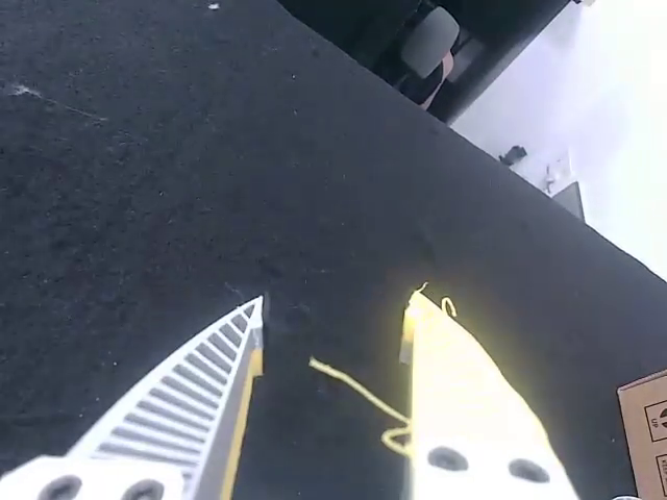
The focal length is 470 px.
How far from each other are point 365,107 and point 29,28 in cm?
24.1

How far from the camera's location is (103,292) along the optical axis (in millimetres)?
206

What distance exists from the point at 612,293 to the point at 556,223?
0.245 feet

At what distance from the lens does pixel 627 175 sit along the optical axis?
3.817ft

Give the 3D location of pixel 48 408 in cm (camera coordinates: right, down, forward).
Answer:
(-9.7, 6.0, 17.1)

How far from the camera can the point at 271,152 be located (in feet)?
1.024

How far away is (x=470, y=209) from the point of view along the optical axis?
1.246 feet

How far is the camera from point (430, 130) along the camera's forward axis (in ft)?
1.391

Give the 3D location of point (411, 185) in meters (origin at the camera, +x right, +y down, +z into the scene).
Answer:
(0.071, -0.044, 0.361)

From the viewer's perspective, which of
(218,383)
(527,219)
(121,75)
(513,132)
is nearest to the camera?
(218,383)

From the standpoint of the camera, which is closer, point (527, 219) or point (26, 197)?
point (26, 197)

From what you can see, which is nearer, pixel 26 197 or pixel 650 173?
pixel 26 197

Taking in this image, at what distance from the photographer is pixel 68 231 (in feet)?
0.707

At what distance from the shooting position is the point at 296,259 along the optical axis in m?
0.268

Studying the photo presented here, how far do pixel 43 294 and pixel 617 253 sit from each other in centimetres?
47.2

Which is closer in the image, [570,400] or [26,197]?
[26,197]

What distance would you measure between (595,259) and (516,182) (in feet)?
0.318

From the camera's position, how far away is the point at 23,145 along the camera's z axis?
231 millimetres

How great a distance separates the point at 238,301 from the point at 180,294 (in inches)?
1.10

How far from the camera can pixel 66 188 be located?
228 mm

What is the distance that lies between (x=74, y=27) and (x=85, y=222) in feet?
0.495

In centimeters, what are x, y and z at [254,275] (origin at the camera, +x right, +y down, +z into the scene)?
(-3.3, 1.7, 24.8)

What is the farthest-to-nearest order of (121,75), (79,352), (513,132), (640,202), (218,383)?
(513,132)
(640,202)
(121,75)
(79,352)
(218,383)
